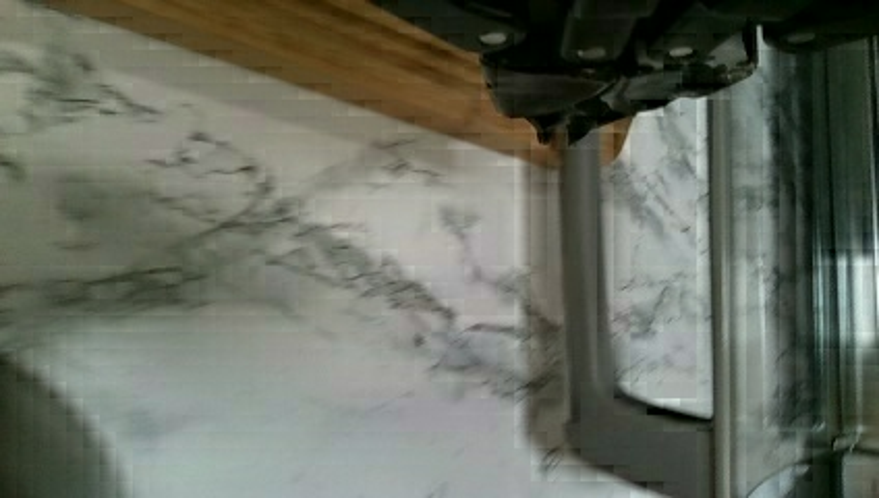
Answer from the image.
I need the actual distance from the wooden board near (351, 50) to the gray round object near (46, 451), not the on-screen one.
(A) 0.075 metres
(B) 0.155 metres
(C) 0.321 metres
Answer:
B
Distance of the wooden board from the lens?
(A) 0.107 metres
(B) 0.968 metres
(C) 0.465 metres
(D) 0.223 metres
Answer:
D
